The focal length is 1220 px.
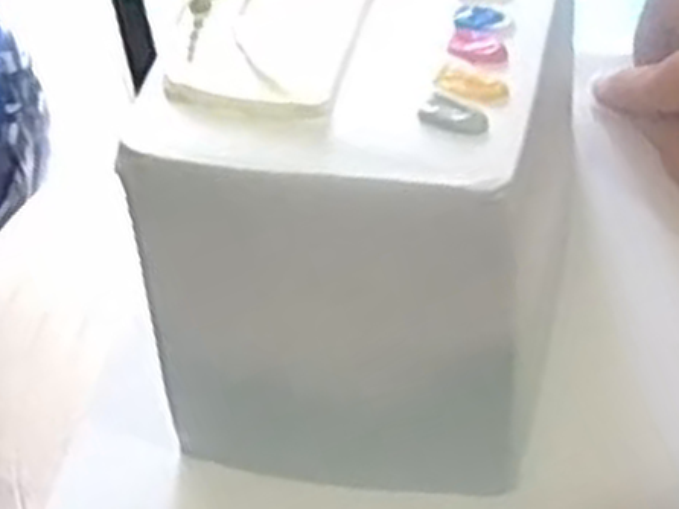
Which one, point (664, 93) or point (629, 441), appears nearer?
point (629, 441)

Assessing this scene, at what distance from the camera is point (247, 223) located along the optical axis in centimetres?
25.0

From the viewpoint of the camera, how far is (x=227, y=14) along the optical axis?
269mm

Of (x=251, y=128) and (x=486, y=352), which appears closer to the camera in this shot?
(x=251, y=128)

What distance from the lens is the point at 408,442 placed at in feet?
0.983

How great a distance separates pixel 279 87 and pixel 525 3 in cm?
6.1

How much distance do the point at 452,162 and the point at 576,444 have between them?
112mm

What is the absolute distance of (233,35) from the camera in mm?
264

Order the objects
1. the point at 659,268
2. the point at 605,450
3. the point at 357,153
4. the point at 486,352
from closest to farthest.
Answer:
1. the point at 357,153
2. the point at 486,352
3. the point at 605,450
4. the point at 659,268

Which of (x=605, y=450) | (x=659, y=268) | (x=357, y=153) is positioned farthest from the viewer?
(x=659, y=268)

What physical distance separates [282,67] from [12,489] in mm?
147

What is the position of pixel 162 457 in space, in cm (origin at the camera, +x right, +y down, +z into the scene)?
(-4.6, 5.3, 32.7)

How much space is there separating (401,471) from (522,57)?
0.111 meters

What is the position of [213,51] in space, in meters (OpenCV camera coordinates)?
(-0.026, -0.043, 0.261)

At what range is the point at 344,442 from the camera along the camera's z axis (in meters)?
0.306

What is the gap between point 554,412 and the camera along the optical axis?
1.062 feet

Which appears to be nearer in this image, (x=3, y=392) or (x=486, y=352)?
(x=486, y=352)

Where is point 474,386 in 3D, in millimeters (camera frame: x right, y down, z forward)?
(31, 30, 280)

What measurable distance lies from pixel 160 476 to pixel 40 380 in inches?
2.21

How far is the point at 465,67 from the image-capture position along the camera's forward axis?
255 mm

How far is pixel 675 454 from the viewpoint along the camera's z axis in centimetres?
31.5

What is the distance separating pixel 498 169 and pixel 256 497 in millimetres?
125

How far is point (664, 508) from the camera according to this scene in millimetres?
306
